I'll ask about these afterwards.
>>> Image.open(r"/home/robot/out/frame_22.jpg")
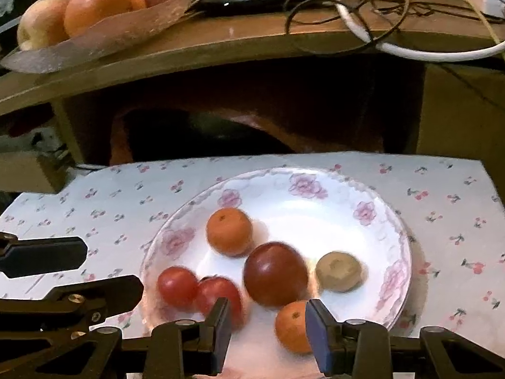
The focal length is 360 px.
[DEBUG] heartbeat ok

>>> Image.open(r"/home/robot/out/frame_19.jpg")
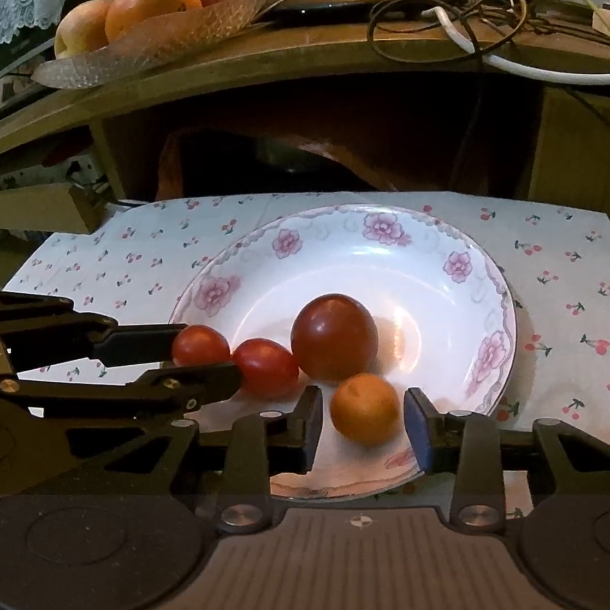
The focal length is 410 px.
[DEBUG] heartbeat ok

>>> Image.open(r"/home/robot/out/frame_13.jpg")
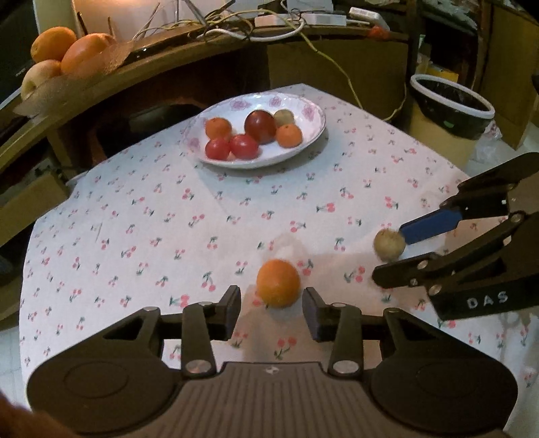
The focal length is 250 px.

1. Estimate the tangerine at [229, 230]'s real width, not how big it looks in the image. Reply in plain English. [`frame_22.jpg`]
Width-wise, the tangerine at [229, 230] comes in at 3.6 centimetres.
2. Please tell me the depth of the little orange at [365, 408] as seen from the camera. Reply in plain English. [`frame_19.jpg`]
The little orange at [365, 408] appears at a camera distance of 16.5 centimetres.
